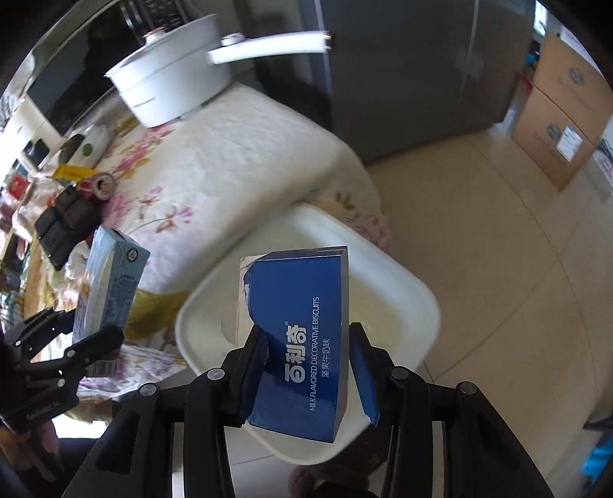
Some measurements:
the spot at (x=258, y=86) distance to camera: 24.6 inches.
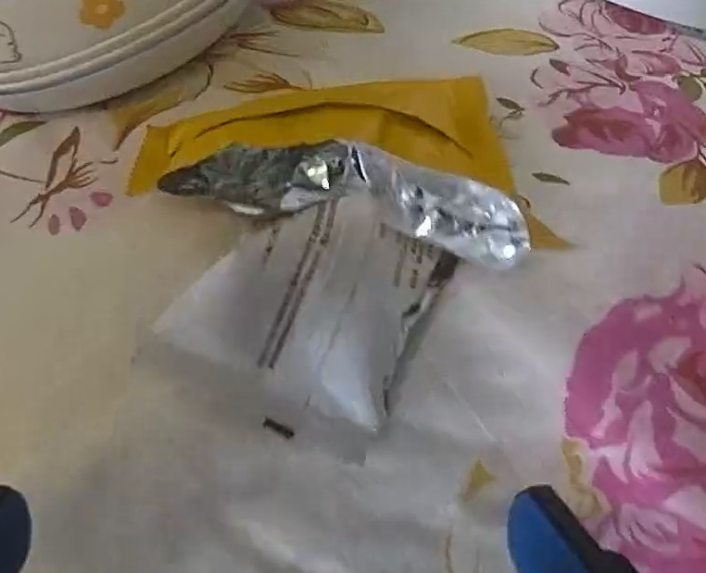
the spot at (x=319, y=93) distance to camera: 7.0 inches.
